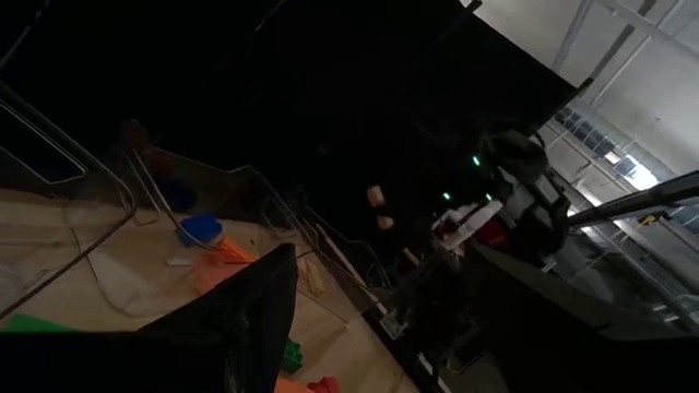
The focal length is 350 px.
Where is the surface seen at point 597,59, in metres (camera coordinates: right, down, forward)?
(1.915, -1.095, 2.723)

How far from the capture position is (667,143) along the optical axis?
9.175 feet

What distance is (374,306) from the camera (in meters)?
0.83

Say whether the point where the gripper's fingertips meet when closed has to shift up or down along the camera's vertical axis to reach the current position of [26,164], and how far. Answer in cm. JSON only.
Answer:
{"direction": "up", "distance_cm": 4.6}

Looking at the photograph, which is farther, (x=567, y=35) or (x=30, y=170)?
(x=567, y=35)

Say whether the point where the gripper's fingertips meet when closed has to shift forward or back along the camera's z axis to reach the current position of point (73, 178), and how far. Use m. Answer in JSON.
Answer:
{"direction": "forward", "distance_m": 0.164}

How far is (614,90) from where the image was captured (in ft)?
9.27

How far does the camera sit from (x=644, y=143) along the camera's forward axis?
299.2 cm

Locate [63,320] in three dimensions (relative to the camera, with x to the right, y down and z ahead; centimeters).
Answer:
(-22.9, 9.6, 27.8)

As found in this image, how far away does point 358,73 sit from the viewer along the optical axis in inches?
54.15

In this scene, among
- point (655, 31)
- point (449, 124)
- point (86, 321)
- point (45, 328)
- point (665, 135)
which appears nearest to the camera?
point (45, 328)

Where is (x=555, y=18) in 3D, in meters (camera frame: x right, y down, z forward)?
(1.595, -1.428, 2.743)

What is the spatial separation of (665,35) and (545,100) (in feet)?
5.06

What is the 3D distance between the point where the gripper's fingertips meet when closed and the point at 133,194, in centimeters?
28.0

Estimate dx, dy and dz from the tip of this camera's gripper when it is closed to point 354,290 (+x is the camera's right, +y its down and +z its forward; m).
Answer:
(-0.005, 0.187, 0.692)

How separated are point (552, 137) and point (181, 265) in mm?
3859

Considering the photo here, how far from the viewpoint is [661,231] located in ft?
11.15

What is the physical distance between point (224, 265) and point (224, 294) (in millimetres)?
417

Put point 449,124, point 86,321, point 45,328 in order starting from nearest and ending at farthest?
1. point 45,328
2. point 86,321
3. point 449,124

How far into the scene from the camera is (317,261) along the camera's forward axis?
762 millimetres

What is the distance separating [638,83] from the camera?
8.532ft

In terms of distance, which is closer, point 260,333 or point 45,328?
point 260,333

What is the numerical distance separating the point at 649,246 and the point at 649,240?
0.05m

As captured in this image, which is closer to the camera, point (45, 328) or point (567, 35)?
point (45, 328)

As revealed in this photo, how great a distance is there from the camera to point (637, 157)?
10.021 feet

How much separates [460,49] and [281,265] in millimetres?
1418

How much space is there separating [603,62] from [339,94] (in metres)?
2.47
